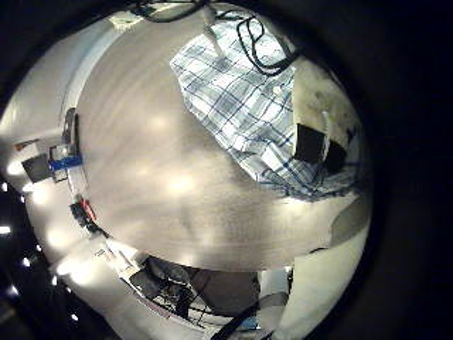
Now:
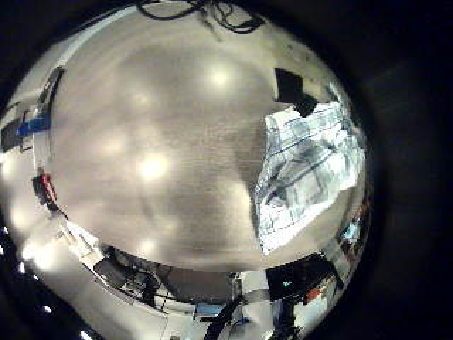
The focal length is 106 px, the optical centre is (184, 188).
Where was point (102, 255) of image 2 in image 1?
[139, 267]
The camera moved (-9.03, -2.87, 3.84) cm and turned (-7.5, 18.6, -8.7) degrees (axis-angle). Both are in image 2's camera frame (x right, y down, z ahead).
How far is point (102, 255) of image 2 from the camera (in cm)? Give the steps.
Match in image 1: (139, 267)
Lens distortion: too large to triangulate
Depth ≈ 86.6 cm
